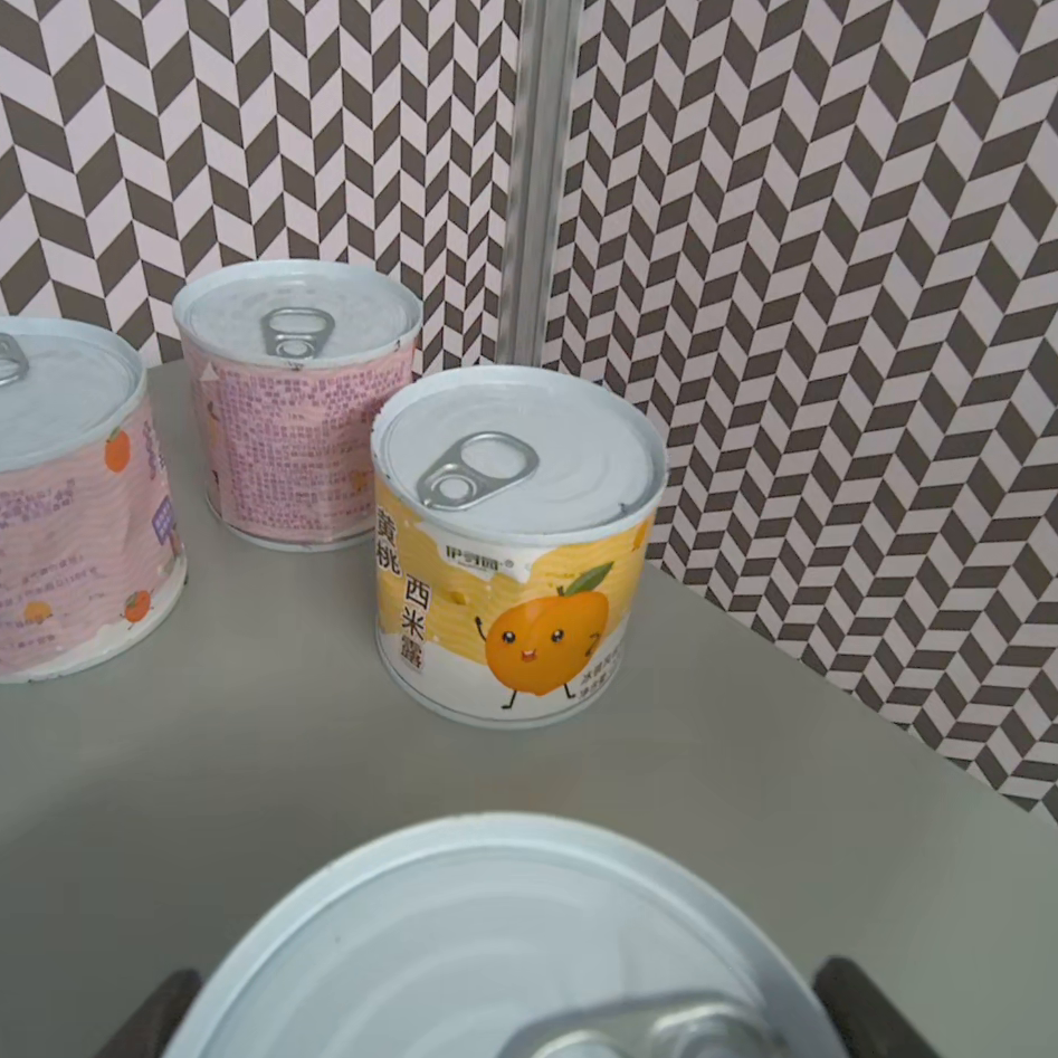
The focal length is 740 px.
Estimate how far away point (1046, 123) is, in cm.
41.5
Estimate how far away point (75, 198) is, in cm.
39.7
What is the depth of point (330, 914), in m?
0.084
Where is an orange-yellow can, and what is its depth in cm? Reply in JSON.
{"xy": [518, 463], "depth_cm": 18.3}
